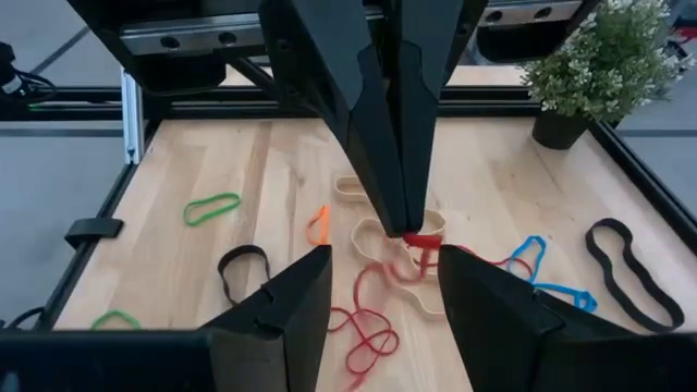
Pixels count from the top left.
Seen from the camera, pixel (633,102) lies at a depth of 0.425 m.
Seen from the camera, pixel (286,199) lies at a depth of 0.472 m.
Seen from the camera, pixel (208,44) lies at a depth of 0.123 m.
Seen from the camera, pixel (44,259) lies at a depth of 1.359 m.
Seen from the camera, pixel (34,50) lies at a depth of 2.402 m.
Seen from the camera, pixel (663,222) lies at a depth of 0.461 m.
